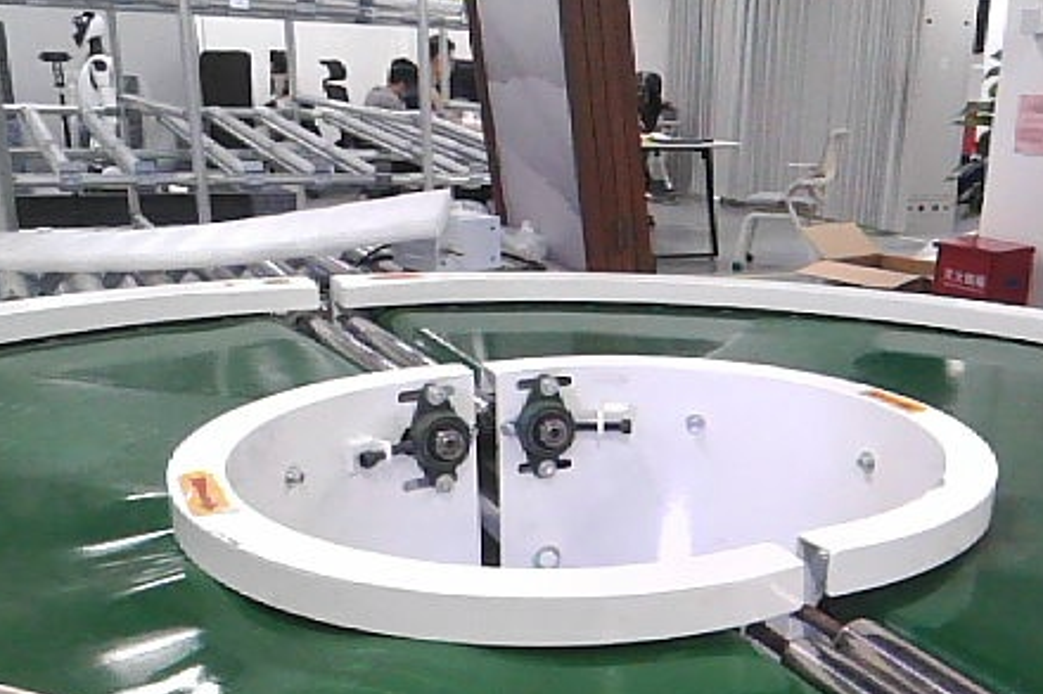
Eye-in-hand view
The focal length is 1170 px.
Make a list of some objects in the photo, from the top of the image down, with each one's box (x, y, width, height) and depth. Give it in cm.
white ring-shaped frame: [166, 358, 832, 289]; 73.5 cm
black valve fitting: [514, 374, 64, 104]; 117.6 cm

